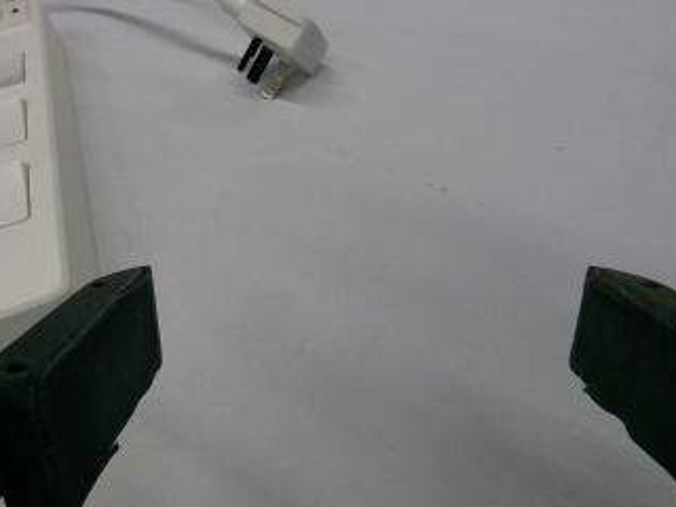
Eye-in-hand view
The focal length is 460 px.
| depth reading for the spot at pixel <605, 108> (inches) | 7.9 |
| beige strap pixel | Beige strap not found |
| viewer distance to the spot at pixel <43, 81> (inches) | 7.5 |
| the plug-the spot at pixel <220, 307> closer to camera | spot at pixel <220, 307> |
